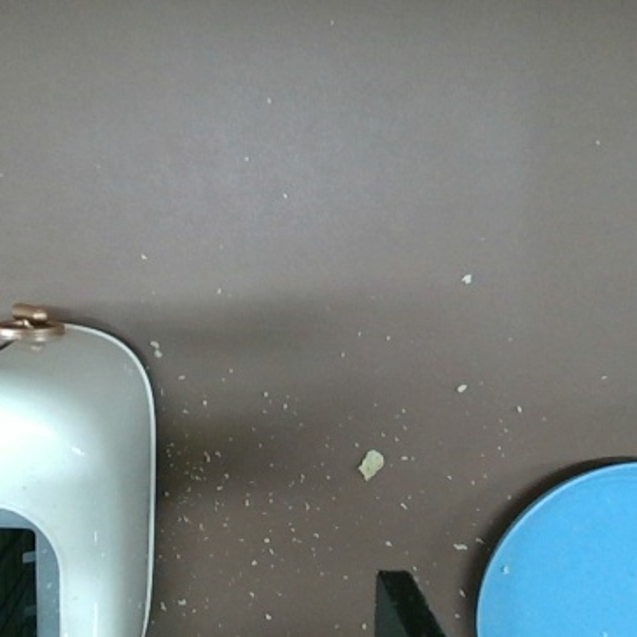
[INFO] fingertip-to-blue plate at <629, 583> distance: 0.414 meters
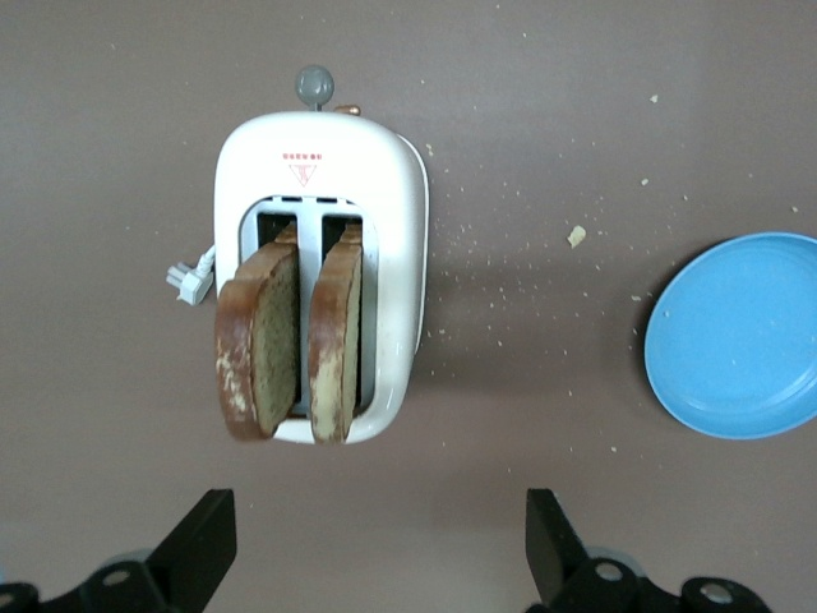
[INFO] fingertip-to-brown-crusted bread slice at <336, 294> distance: 0.115 meters
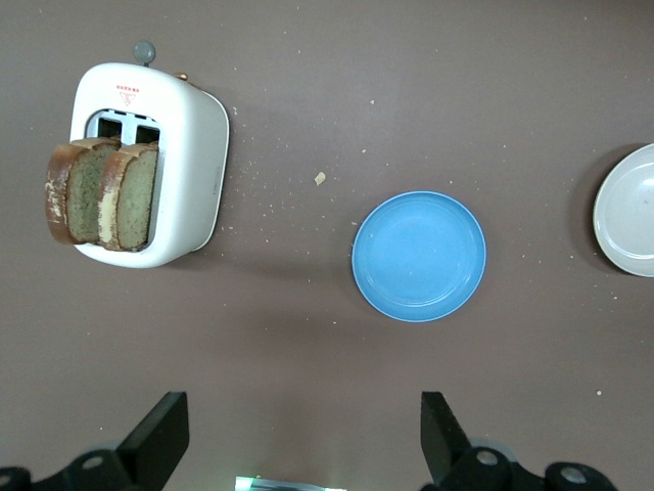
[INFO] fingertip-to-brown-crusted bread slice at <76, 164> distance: 0.334 meters
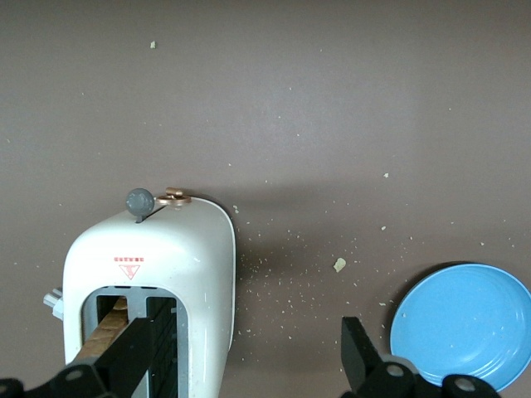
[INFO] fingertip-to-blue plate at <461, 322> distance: 0.406 meters
